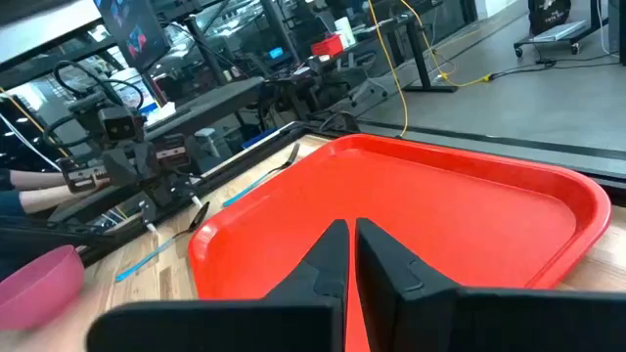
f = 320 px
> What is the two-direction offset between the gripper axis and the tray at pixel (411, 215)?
9.7 centimetres right / 11.6 centimetres down
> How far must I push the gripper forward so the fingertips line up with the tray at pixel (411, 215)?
23.2 centimetres
